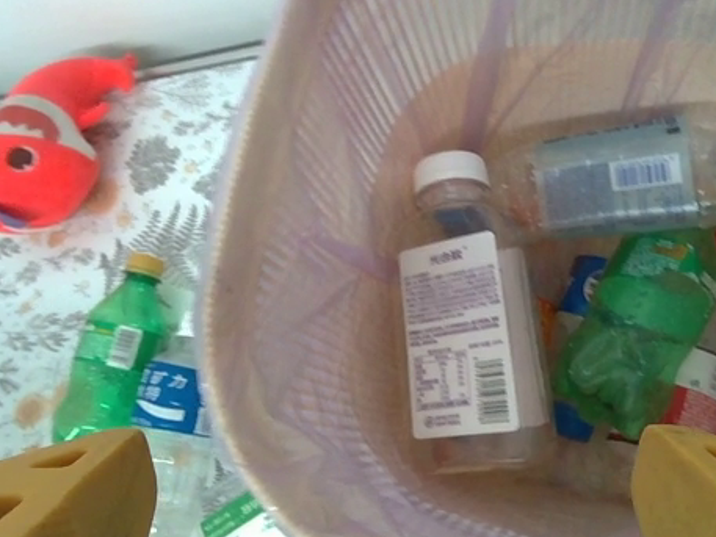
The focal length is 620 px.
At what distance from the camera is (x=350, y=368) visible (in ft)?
0.892

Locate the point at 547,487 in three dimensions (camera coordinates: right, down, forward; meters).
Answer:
(0.117, 0.135, 0.381)

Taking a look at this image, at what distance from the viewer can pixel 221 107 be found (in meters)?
0.602

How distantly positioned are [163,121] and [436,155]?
38.7 centimetres

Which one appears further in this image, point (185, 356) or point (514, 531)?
point (185, 356)

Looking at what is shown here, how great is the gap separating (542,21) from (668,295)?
0.524 feet

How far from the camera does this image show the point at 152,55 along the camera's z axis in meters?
0.681

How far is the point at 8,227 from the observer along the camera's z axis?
551mm

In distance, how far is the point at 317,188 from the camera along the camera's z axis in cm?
23.9

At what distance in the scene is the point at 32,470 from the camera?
0.262 feet

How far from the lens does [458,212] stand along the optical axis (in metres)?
0.316

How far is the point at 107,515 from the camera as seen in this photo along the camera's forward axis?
84 millimetres

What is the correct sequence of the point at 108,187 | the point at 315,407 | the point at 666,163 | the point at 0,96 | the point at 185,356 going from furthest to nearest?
1. the point at 0,96
2. the point at 108,187
3. the point at 185,356
4. the point at 666,163
5. the point at 315,407

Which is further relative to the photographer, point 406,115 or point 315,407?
point 406,115

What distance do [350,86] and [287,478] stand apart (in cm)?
16.0

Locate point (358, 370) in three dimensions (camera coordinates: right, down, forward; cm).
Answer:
(0.0, 4.6, 28.2)

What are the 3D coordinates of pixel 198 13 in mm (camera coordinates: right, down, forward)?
(-162, -259, 619)

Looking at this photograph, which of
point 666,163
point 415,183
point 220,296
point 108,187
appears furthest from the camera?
point 108,187

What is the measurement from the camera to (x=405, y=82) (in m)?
0.290

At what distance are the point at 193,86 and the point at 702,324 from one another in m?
0.506

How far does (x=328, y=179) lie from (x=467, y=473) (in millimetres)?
159

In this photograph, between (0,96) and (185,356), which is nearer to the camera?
(185,356)

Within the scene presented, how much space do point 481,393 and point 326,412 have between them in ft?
0.263
